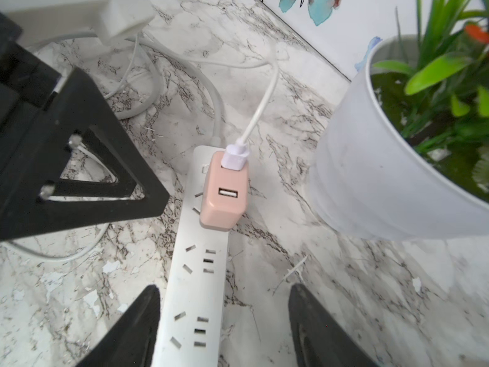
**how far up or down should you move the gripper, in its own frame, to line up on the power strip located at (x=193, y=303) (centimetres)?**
4.7 centimeters down.

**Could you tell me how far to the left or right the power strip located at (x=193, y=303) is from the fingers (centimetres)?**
1.8 centimeters left, roughly.

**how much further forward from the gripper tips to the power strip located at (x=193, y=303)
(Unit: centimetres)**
3.0 centimeters or so.

